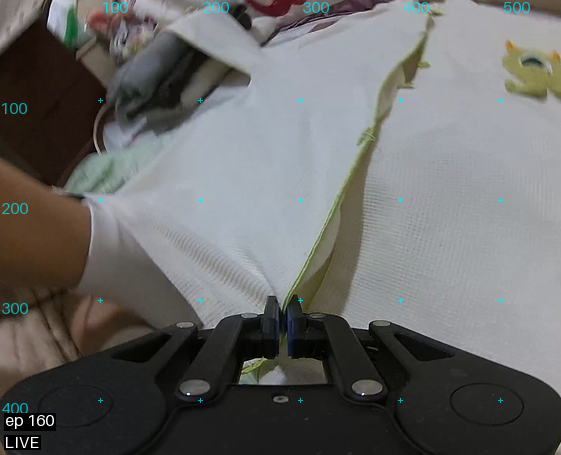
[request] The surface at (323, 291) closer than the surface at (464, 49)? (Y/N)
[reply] Y
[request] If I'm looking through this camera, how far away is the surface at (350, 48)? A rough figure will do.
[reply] Estimated at 16 inches.
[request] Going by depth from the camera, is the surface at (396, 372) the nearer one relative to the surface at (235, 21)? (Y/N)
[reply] Y
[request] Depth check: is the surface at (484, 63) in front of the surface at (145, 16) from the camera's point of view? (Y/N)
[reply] Y
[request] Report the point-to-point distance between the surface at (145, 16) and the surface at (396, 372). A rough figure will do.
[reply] Looks like 52 inches.
